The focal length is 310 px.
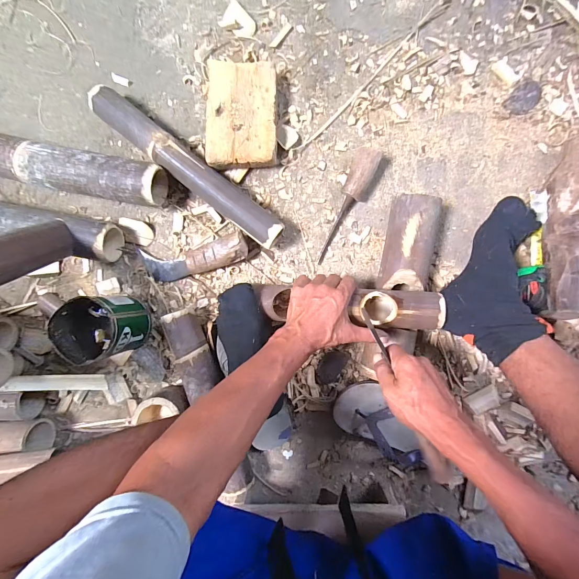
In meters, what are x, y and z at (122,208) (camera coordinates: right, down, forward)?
(-0.304, -0.147, 0.564)

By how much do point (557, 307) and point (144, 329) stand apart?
66.4cm

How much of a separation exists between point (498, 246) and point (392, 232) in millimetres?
153

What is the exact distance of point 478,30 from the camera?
0.511m

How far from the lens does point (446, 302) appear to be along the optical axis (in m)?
0.466

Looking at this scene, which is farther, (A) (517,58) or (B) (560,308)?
(A) (517,58)

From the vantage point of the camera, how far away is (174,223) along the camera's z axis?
56.1 cm

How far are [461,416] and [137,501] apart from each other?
12.93 inches

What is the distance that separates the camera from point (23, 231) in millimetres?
457

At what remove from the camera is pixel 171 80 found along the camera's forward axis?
21.34 inches

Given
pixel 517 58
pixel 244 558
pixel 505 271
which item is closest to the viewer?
pixel 244 558

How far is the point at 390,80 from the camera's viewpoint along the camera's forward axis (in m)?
0.524

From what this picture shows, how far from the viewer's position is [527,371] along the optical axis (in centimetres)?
40.0

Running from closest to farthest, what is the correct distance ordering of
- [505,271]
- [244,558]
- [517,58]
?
[244,558] < [505,271] < [517,58]

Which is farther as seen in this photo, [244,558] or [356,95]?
[356,95]

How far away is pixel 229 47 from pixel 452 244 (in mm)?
513

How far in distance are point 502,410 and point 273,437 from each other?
1.349 ft

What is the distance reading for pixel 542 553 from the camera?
26.2 centimetres

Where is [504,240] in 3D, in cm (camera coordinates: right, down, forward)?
(32.5, -7.4, 46.9)

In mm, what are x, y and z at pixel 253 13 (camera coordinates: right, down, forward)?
(-61, -465, 523)

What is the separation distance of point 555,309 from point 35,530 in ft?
2.146

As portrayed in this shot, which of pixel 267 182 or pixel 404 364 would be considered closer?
pixel 404 364

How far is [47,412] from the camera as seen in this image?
0.588 metres
